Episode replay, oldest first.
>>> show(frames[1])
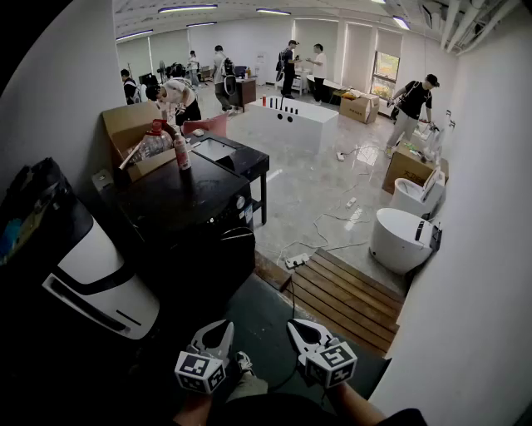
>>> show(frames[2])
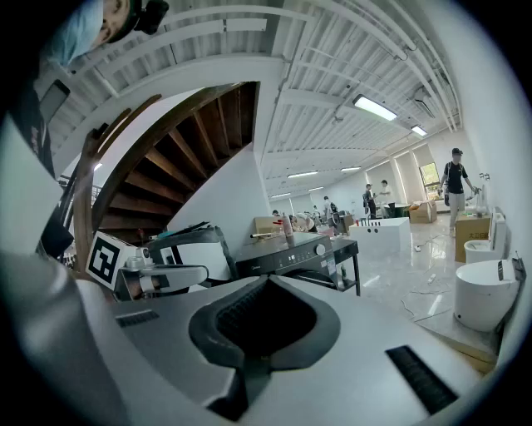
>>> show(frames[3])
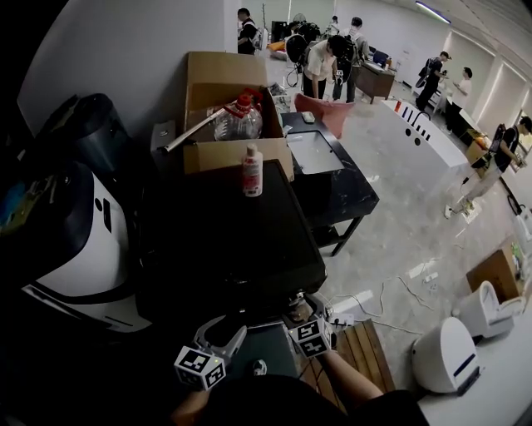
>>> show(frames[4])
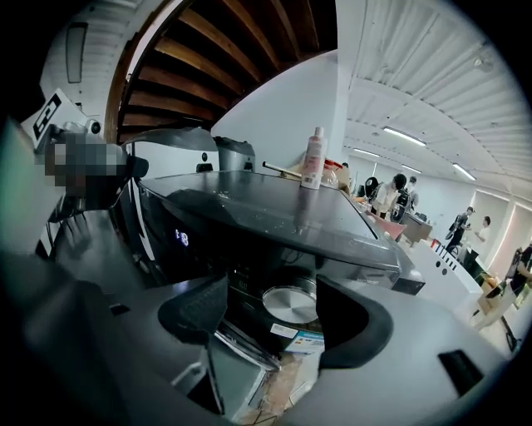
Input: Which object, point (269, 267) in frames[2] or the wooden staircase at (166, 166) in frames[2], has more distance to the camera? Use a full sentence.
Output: In terms of distance to the camera, between point (269, 267) in frames[2] and the wooden staircase at (166, 166) in frames[2] the larger belongs to the wooden staircase at (166, 166) in frames[2].
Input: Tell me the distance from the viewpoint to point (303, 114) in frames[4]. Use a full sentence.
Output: The z-distance from the camera to point (303, 114) in frames[4] is 4.0 ft.
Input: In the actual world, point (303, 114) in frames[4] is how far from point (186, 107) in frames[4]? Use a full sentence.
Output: The actual distance between point (303, 114) in frames[4] and point (186, 107) in frames[4] is close to 4.6 ft.
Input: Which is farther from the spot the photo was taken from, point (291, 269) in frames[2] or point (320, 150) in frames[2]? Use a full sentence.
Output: Comparing point (291, 269) in frames[2] with point (320, 150) in frames[2], the object at greater depth is point (320, 150) in frames[2].
